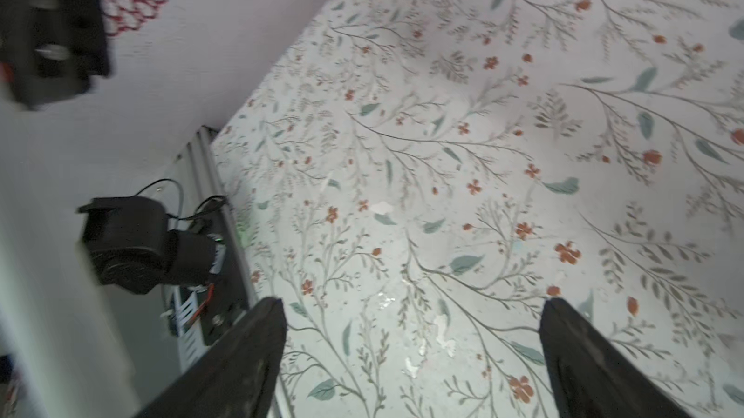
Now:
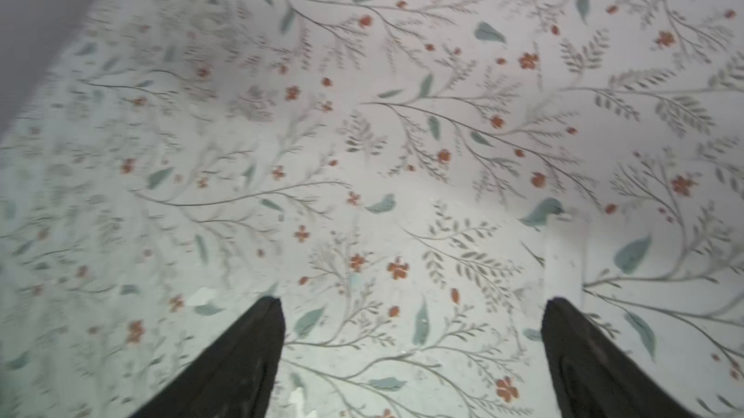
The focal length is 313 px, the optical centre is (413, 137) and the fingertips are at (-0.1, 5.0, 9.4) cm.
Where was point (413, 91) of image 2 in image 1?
[626, 83]
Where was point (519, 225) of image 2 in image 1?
out of view
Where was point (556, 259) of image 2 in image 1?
out of view
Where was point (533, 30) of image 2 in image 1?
out of view
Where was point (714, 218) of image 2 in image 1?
out of view
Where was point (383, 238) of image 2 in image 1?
[557, 218]
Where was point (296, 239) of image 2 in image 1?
[468, 189]
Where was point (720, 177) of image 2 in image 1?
out of view
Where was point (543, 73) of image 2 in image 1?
out of view
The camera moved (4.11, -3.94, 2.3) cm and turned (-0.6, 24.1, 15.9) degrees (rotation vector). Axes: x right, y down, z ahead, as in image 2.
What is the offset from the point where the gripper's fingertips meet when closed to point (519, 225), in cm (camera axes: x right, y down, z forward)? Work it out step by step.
In image 1: out of view, so can't triangulate
Depth by eye ≈ 24.1 cm
Right of the camera ≈ 8.1 cm
Down from the camera ≈ 6.4 cm
Offset = (right, down, depth) - fingertips = (8.1, 6.4, 24.1) - (-0.1, 5.0, 9.4) = (8.2, 1.4, 14.7) cm
Between the fingers? no
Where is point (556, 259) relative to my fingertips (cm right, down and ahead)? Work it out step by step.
In image 1: out of view, so can't triangulate
Depth by eye ≈ 22.8 cm
Right of the camera ≈ 10.4 cm
Down from the camera ≈ 8.4 cm
Offset = (right, down, depth) - fingertips = (10.4, 8.4, 22.8) - (-0.1, 5.0, 9.4) = (10.5, 3.4, 13.4) cm
Between the fingers? no
